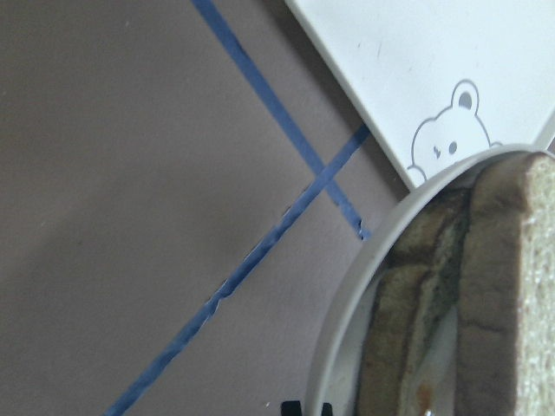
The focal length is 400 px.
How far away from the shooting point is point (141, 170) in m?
0.215

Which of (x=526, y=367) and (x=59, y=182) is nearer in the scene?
(x=526, y=367)

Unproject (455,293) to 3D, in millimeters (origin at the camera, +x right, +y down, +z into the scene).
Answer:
(68, 32, 155)

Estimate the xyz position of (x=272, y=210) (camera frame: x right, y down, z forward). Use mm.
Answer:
(-3, 0, 256)

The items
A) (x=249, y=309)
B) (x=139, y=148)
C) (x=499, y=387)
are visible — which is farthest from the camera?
(x=249, y=309)

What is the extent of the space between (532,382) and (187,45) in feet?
0.706

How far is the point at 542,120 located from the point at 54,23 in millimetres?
409

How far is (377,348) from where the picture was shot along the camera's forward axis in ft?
0.515

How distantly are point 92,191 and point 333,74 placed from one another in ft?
0.534

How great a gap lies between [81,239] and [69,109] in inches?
2.54

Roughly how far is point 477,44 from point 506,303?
0.883ft

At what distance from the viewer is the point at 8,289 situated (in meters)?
0.191

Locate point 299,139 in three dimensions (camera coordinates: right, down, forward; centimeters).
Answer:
(1.4, -4.6, 25.8)

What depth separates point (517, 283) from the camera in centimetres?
13.3

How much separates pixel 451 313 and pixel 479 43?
0.267 metres

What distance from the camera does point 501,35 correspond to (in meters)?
0.340

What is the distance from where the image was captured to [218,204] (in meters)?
0.238

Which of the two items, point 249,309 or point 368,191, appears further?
point 368,191

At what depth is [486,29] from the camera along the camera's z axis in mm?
330

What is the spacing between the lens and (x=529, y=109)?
0.373 m

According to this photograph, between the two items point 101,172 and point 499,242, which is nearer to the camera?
point 499,242

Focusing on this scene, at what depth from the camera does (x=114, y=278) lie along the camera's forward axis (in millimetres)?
215

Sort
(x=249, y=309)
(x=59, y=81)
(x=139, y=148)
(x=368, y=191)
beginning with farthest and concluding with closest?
(x=368, y=191), (x=249, y=309), (x=139, y=148), (x=59, y=81)
